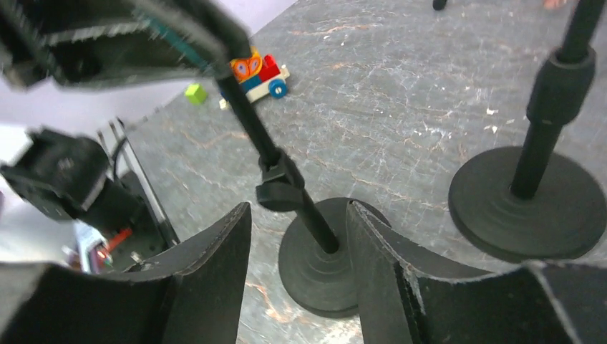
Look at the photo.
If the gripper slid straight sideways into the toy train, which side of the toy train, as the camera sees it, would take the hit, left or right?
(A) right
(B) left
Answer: (A) right
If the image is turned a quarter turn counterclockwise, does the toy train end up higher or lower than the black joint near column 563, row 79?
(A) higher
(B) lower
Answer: (B) lower
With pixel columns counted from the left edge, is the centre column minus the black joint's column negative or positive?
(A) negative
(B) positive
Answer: (A) negative
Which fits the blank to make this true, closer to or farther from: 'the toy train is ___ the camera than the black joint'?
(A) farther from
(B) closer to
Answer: (A) farther from
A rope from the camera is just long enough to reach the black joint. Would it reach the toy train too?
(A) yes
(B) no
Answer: (B) no
